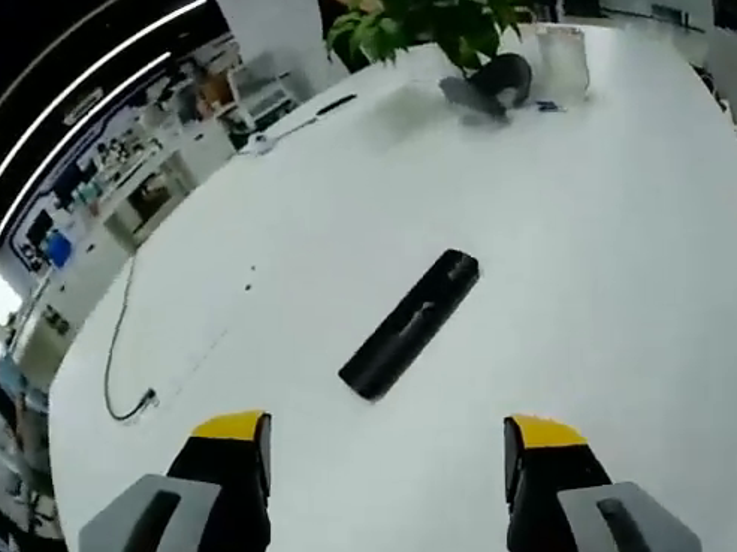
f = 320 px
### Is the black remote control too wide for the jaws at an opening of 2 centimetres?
Yes.

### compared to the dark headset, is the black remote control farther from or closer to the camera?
Closer.

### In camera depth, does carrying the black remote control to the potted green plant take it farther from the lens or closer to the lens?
Farther.

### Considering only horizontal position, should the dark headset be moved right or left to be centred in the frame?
Left.

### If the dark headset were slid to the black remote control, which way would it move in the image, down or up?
Down.

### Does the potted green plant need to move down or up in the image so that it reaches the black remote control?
Down.

